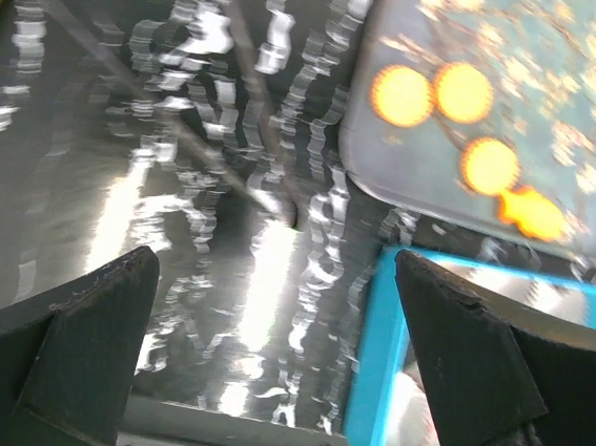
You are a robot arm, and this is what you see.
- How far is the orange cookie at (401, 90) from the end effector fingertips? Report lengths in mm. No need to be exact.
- 237 millimeters
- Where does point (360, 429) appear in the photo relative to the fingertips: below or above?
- below
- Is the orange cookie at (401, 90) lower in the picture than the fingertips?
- no
